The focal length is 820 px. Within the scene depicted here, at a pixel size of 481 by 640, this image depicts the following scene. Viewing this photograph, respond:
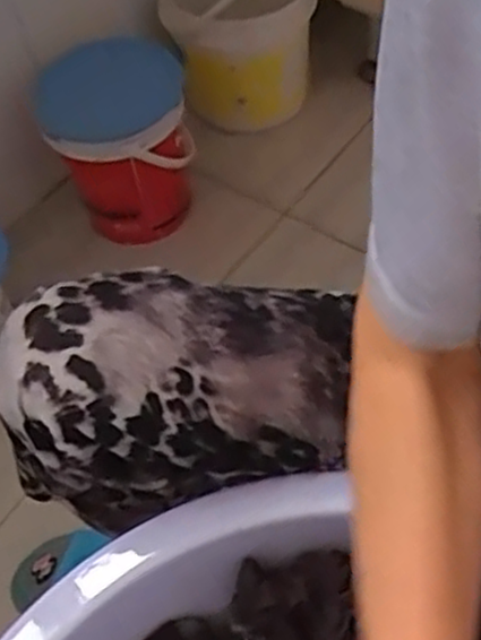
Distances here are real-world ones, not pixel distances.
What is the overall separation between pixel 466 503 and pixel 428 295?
0.099 meters

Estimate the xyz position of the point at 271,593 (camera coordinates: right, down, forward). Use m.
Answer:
(0.017, 0.151, 0.455)

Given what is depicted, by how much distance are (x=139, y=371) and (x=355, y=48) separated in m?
0.859

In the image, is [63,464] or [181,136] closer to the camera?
[63,464]

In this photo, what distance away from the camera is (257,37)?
108.4cm

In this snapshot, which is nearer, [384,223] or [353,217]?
[384,223]

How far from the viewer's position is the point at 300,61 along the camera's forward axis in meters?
1.118

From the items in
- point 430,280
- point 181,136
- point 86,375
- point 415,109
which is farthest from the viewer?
point 181,136

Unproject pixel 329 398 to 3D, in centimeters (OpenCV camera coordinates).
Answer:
(4.8, 4.2, 43.6)

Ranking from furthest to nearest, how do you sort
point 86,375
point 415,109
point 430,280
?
point 86,375 > point 430,280 > point 415,109

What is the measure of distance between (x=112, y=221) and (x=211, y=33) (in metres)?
0.277

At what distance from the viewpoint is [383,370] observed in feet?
1.191

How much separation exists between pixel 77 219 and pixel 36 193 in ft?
0.244

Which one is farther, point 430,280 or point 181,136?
point 181,136

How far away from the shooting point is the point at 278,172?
43.60 inches

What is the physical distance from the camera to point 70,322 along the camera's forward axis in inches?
16.13

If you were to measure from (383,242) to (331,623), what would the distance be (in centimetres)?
22.2

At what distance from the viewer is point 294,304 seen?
45.0cm

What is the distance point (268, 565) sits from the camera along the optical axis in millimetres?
479

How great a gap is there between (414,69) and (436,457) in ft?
0.547

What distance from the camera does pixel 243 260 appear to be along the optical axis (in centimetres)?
101.6

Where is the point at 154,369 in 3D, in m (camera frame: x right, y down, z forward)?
(-0.043, 0.025, 0.410)

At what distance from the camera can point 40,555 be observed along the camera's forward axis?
2.650 feet
